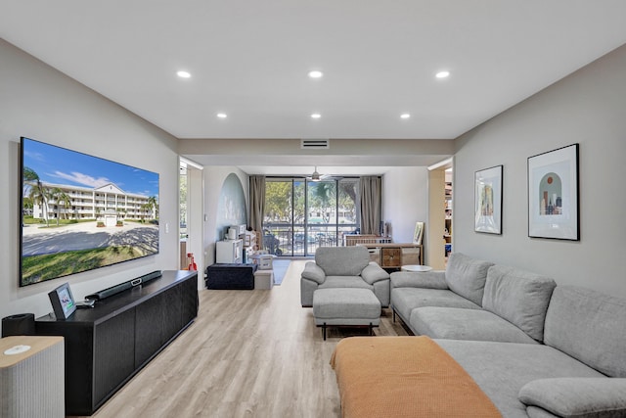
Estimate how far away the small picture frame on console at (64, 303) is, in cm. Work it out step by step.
Edges: (57, 287), (68, 318)
True size: about 23.7 cm
Apparent size = sqrt((68 - 57)^2 + (318 - 287)^2) = 33 px
Focal length: about 310 px
Distance = focal length * true size / apparent size = 310 * 23.7 / 33 = 222.6 cm
